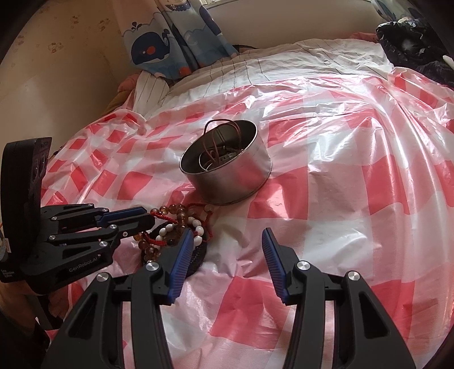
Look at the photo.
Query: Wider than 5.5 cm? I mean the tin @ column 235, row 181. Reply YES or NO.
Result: YES
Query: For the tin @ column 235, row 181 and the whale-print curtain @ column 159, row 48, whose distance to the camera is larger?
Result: The whale-print curtain, by depth.
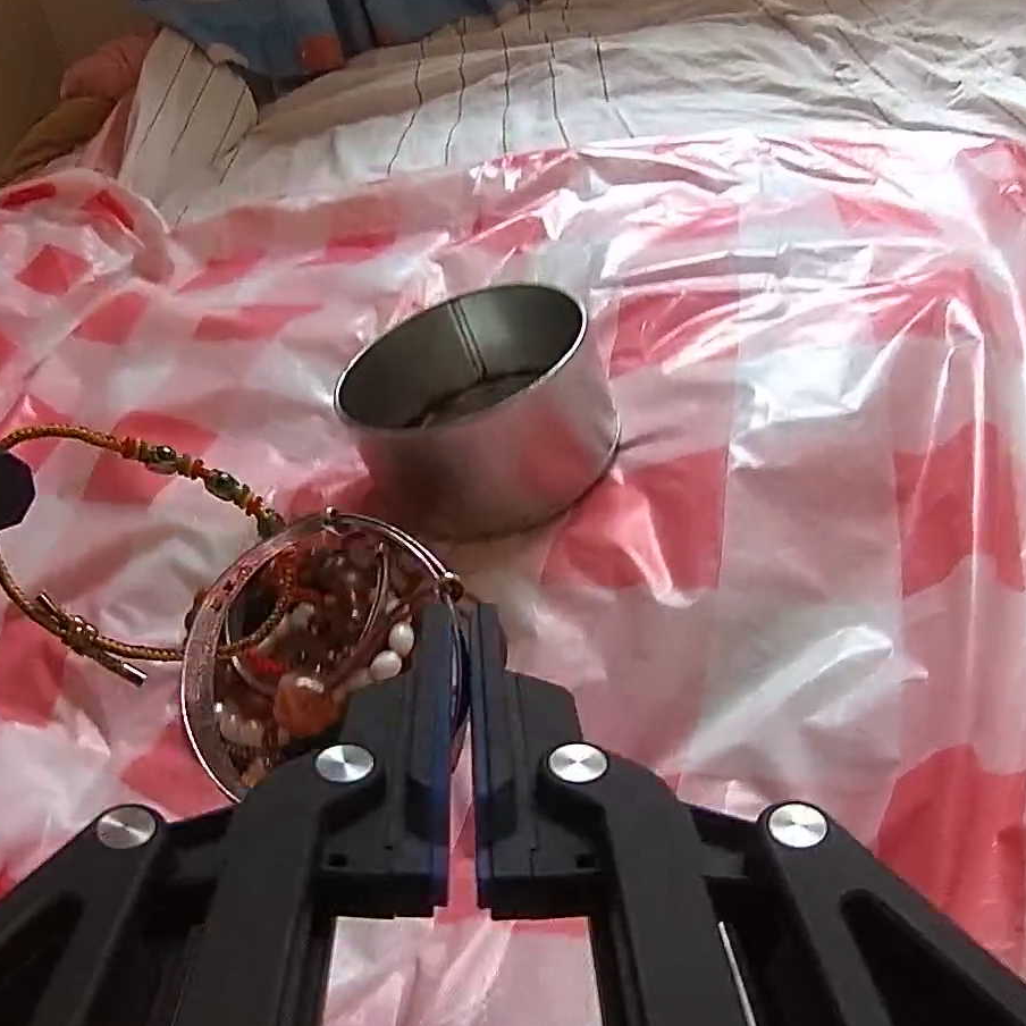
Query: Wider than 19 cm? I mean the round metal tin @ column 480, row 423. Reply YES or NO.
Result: NO
